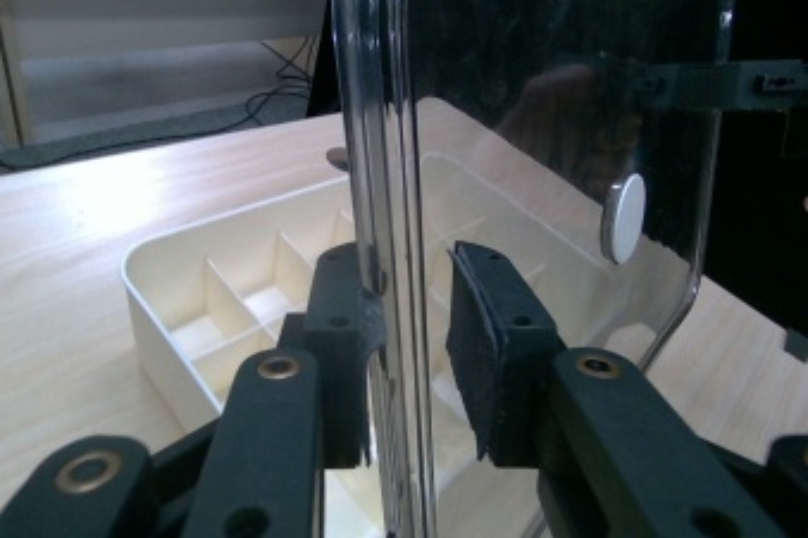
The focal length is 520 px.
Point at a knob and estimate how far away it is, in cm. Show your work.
Pixel: (625, 217)
Edge pixels: (623, 177), (623, 263)
Size in pixels = 263 − 177 = 86 px
Physical size ≈ 4.0 cm
Depth = focal length × physical size / size in pixels = 520 × 4.0 / 86 = 24.2 cm
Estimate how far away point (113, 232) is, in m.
0.392
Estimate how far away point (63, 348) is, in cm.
31.1
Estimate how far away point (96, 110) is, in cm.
158.0
